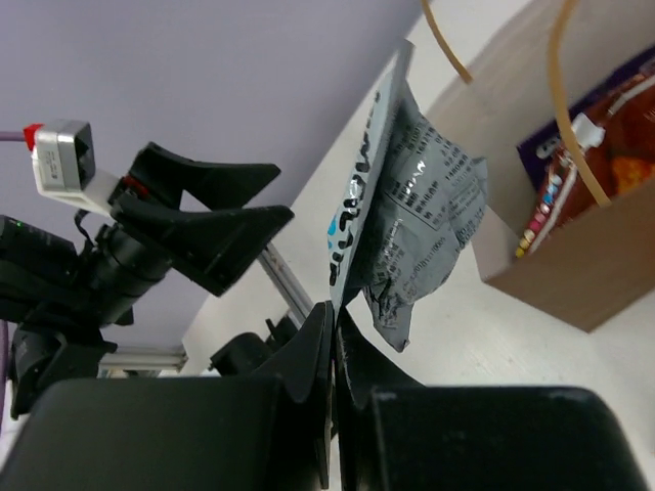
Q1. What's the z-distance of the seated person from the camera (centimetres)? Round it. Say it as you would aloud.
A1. can't see any seated person

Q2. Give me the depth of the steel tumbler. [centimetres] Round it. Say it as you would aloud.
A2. steel tumbler not found

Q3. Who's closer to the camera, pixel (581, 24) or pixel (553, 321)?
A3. pixel (581, 24)

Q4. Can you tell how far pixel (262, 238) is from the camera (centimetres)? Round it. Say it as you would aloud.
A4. thirty-one centimetres

